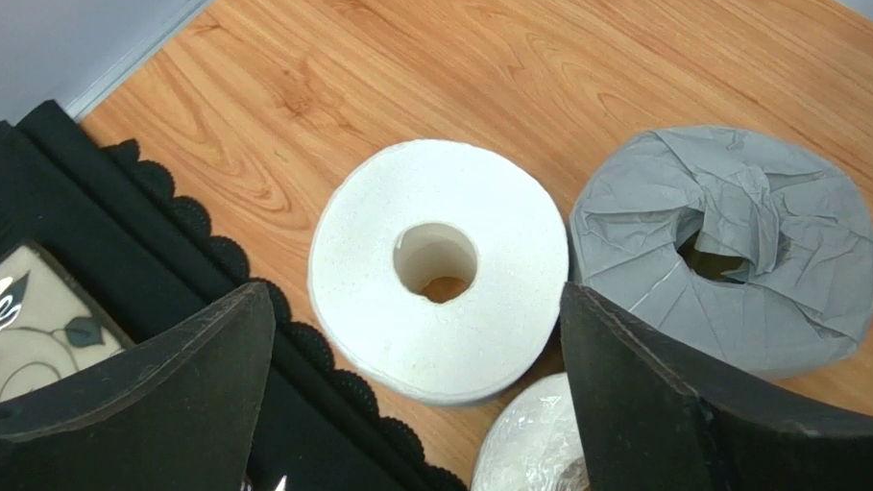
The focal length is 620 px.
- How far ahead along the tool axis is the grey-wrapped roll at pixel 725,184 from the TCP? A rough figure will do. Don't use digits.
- Eight centimetres
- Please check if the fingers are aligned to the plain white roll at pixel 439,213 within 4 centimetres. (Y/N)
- N
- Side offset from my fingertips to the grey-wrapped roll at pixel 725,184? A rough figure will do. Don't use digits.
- Twelve centimetres to the right
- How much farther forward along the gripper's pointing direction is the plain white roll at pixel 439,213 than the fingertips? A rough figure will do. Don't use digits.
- Nine centimetres
